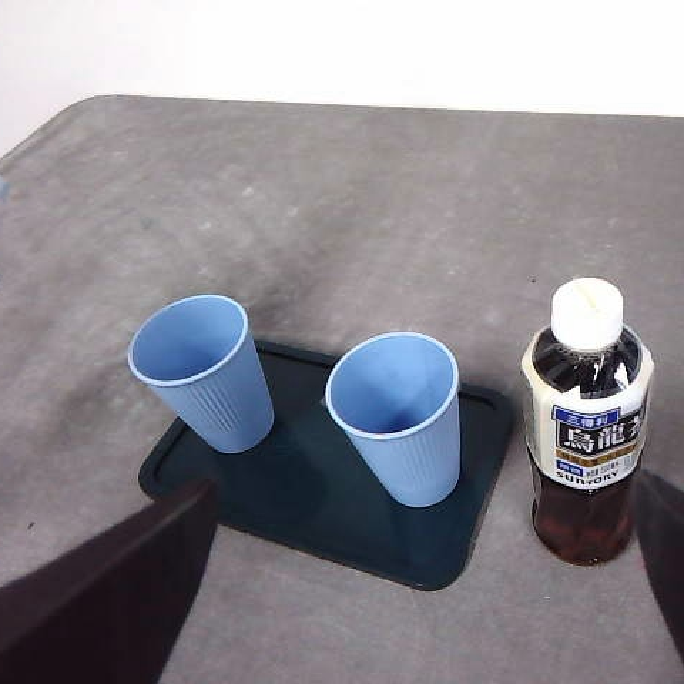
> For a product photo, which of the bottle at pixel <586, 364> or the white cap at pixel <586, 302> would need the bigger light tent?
the bottle
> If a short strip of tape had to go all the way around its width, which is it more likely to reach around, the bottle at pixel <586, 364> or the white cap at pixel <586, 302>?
the white cap
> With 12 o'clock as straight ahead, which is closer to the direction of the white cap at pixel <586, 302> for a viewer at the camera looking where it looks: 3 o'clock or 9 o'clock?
3 o'clock
